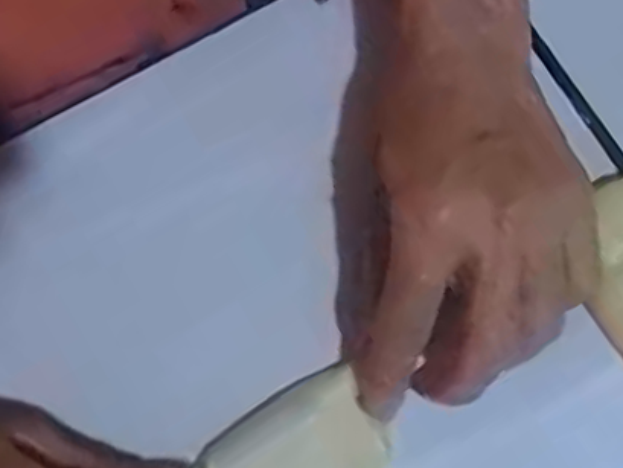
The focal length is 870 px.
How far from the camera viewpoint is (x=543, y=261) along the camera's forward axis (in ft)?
0.985

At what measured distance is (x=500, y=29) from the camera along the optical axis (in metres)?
0.316

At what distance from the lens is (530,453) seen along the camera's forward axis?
1.382ft

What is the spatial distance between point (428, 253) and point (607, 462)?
0.569 ft

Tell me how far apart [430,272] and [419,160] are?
0.038 m

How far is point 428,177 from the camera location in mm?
293

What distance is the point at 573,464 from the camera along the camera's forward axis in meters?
0.410

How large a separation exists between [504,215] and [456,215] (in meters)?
0.018

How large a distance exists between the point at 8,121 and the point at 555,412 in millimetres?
289

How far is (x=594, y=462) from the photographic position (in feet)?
1.328

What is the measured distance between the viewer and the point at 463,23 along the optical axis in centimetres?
31.7

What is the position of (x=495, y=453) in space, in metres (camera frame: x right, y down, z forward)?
(0.089, 0.103, 0.429)

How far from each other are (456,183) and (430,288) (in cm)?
3.7

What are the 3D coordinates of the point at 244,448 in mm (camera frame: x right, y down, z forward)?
(-24, 79, 344)

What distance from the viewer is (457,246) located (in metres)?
0.289

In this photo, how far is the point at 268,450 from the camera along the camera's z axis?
346 millimetres

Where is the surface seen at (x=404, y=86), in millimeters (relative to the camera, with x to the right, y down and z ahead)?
(34, -55, 316)

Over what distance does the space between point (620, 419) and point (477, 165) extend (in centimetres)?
16.8
